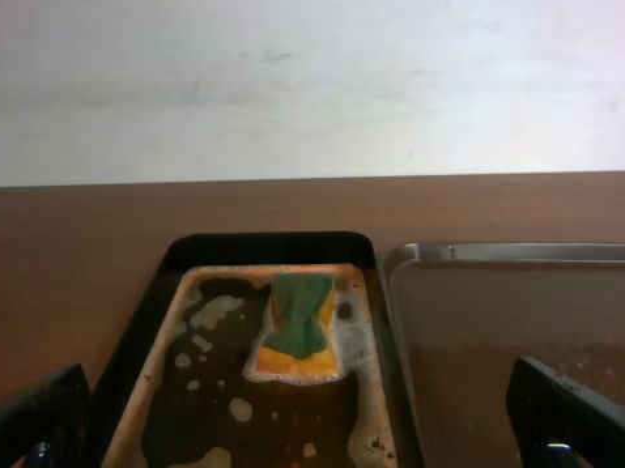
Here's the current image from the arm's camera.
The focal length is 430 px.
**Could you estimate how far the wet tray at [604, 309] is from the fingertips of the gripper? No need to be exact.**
0.36 m.

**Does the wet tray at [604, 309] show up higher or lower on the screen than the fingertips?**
Higher.

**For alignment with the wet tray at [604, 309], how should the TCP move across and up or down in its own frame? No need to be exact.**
Right by 0.25 m, then down by 0.14 m.

